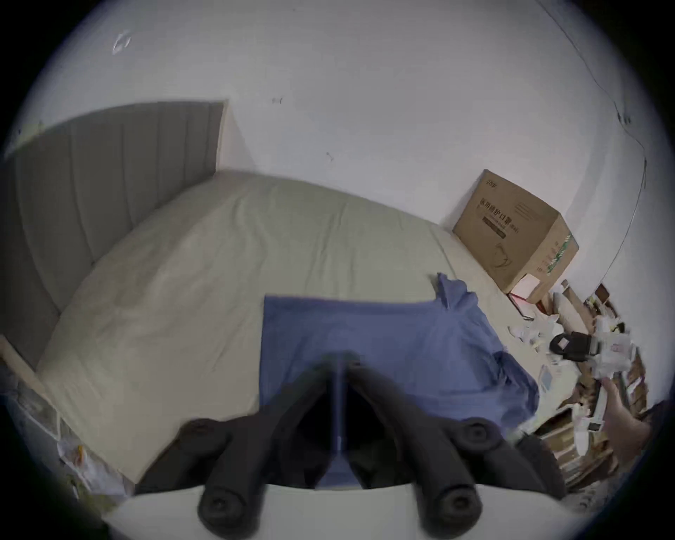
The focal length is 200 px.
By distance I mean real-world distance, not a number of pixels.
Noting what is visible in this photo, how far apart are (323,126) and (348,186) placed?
0.350 metres

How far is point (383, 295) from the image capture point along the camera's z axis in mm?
468

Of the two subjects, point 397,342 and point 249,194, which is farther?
point 249,194

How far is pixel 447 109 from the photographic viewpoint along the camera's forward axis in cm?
73.3

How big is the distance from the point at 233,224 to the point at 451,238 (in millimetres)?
1145

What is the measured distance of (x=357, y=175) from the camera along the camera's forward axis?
0.992 m

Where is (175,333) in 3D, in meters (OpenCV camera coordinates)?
(-0.258, 0.100, 0.241)

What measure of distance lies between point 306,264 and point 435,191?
1.003m

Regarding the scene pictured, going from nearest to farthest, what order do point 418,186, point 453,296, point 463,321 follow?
point 463,321
point 453,296
point 418,186

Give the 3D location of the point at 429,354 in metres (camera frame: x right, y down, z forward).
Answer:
(0.190, 0.174, 0.364)

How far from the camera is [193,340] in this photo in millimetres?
248

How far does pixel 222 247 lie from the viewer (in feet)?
1.393

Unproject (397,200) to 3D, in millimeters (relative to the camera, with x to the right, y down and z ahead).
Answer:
(349, -412, 1093)

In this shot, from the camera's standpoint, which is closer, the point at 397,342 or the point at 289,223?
the point at 397,342

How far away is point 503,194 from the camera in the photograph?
32.37 inches

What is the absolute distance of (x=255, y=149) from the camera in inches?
33.48

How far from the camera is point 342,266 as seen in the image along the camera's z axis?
50.5 cm

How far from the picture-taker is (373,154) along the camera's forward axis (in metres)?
0.918

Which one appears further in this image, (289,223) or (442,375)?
(289,223)

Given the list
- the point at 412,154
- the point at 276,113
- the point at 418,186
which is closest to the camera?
the point at 276,113

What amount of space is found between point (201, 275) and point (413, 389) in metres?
0.456

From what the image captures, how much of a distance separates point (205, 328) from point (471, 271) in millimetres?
987

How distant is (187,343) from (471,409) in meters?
0.524
